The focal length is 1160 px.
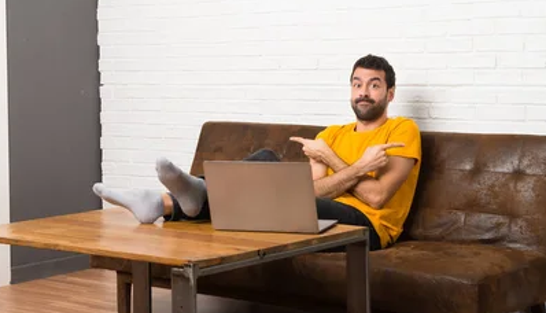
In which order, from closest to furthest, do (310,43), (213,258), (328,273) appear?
1. (213,258)
2. (328,273)
3. (310,43)

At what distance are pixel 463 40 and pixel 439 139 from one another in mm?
447

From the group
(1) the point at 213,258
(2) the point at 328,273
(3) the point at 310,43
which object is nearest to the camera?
(1) the point at 213,258

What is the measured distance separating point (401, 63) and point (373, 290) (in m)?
1.30

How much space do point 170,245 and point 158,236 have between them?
0.17 meters

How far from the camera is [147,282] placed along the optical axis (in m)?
4.26

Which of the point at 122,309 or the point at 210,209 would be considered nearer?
the point at 210,209

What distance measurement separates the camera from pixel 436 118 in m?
4.80

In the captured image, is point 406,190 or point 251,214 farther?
point 406,190

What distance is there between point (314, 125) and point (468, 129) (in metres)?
0.71

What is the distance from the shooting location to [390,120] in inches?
177

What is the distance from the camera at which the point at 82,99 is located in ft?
19.4

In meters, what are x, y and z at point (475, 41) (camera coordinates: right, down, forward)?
(0.81, -0.46, 4.68)

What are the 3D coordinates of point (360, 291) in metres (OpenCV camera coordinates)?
(0.27, 0.42, 3.59)

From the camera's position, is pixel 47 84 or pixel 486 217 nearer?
pixel 486 217

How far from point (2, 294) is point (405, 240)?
1.97 meters

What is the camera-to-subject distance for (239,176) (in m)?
3.36

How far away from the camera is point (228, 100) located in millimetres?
5468

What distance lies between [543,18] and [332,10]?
0.99m

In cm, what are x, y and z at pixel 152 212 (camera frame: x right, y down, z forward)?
(-37, 17, 359)

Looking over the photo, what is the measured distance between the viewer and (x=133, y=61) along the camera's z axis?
5.84 metres

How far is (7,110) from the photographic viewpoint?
5.52 meters

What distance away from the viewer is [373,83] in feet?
14.5
